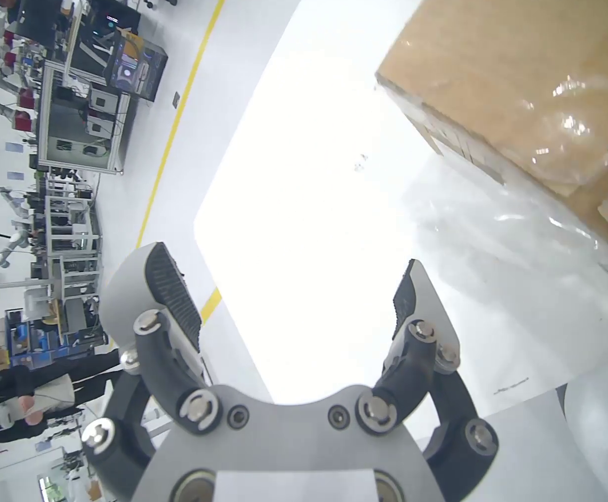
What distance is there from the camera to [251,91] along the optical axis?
133.5 cm

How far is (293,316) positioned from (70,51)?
9.891 feet

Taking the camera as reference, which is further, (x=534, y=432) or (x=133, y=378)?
(x=534, y=432)

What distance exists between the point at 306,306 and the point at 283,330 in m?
0.074

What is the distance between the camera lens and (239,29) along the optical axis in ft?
4.530

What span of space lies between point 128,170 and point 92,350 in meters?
3.465

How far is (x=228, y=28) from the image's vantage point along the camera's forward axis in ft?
4.758

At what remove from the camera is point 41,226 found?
3.547 m

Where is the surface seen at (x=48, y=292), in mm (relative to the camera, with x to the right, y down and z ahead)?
(-4288, 704, 3535)

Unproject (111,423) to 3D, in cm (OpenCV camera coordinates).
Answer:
(-5.5, 5.0, 6.1)

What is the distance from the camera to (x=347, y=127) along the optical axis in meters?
0.326

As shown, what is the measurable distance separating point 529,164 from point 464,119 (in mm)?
34

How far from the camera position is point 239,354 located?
153.7 centimetres

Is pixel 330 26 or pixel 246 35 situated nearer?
pixel 330 26

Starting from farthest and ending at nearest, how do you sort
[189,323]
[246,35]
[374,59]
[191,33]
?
1. [191,33]
2. [246,35]
3. [374,59]
4. [189,323]

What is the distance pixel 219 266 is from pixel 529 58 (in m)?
0.546

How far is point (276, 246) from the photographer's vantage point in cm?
42.5

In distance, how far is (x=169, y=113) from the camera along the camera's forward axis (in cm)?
201.7

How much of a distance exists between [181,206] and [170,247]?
43.4cm

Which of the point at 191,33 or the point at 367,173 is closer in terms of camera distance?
the point at 367,173

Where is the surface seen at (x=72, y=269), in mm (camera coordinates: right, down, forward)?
(-4019, 321, 3743)

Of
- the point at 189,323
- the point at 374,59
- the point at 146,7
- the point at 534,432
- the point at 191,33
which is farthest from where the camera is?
the point at 146,7

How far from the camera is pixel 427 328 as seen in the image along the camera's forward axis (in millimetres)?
82
